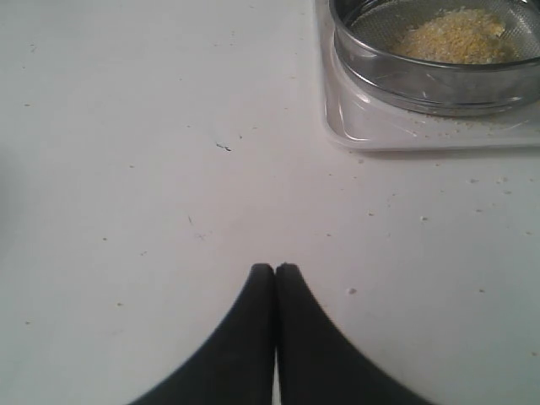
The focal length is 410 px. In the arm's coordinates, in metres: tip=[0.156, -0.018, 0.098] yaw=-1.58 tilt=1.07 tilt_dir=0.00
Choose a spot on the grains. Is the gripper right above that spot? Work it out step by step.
Grains: at (456, 39)
Where the gripper would land: (274, 394)
Error right in the image ~ 0.150 m
Error up in the image ~ 0.259 m
Image right, in the arm's axes = (cos(yaw), sin(yaw)) = (cos(-1.58), sin(-1.58)) = (-0.009, -1.000)
Image up, in the arm's axes = (-sin(yaw), cos(yaw)) = (1.000, -0.009)
Move = error right * image right + error up * image up = 0.150 * (-0.009, -1.000) + 0.259 * (1.000, -0.009) = (0.258, -0.152) m
Target = tip + move = (0.156, -0.018) + (0.258, -0.152) = (0.414, -0.170) m
Length of the move = sqrt(0.258**2 + (-0.152)**2) = 0.299 m
Lined up (within 0.02 m)? 0.299 >= 0.02, so no
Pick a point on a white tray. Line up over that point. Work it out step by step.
White tray: at (379, 134)
Where the gripper would land: (274, 394)
Error right in the image ~ 0.080 m
Error up in the image ~ 0.180 m
Image right, in the arm's axes = (cos(yaw), sin(yaw)) = (cos(-1.58), sin(-1.58)) = (-0.009, -1.000)
Image up, in the arm's axes = (-sin(yaw), cos(yaw)) = (1.000, -0.009)
Move = error right * image right + error up * image up = 0.080 * (-0.009, -1.000) + 0.180 * (1.000, -0.009) = (0.179, -0.082) m
Target = tip + move = (0.156, -0.018) + (0.179, -0.082) = (0.335, -0.100) m
Length of the move = sqrt(0.179**2 + (-0.082)**2) = 0.197 m
Lined up to begin with (within 0.02 m)? 0.197 >= 0.02, so no
